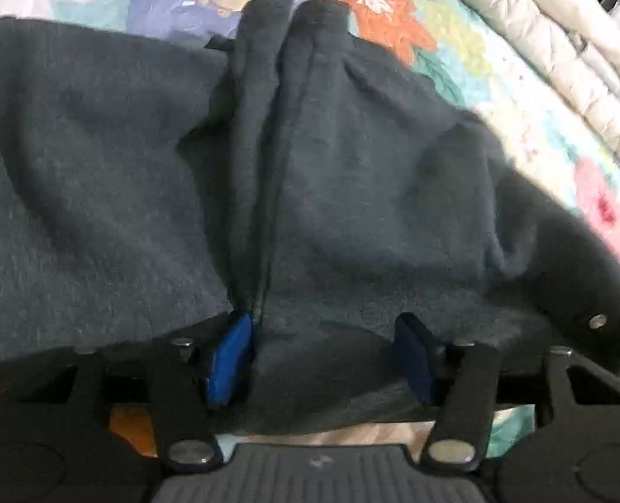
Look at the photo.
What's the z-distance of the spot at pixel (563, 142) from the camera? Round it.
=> 19 inches.
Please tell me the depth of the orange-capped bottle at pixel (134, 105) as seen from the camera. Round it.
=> Not in frame.
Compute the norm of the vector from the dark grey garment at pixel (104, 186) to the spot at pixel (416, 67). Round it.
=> 11 inches.
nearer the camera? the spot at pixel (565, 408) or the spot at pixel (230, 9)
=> The spot at pixel (565, 408).
